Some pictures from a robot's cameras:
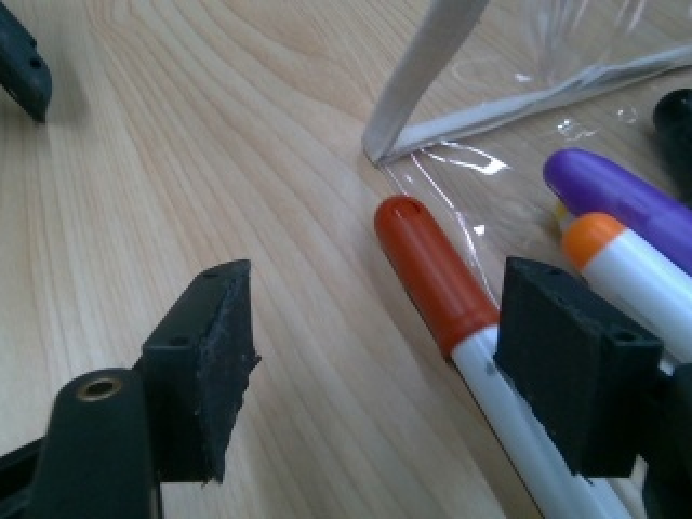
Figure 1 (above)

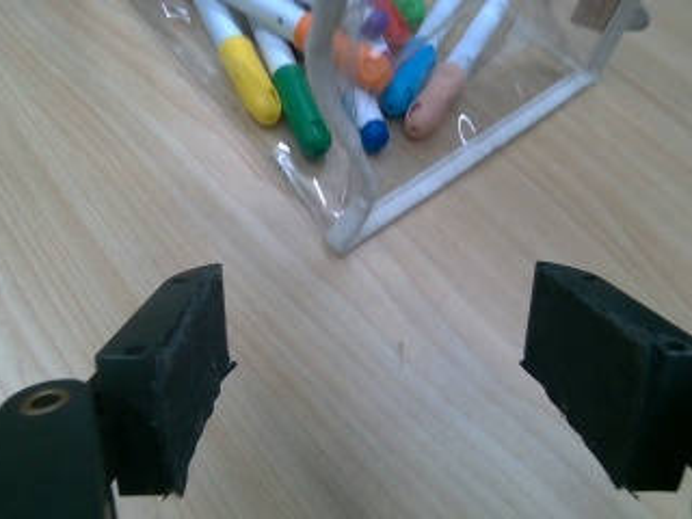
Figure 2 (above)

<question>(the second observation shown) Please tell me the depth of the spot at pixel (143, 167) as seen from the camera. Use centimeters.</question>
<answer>19.6</answer>
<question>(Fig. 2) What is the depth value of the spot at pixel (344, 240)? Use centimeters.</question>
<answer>19.0</answer>
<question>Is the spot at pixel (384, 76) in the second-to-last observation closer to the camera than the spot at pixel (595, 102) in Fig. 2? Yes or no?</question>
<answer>Yes</answer>
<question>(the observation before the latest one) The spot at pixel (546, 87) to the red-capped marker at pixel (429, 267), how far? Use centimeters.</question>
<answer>11.6</answer>
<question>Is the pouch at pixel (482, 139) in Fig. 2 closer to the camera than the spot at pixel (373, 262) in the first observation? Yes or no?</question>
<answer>No</answer>
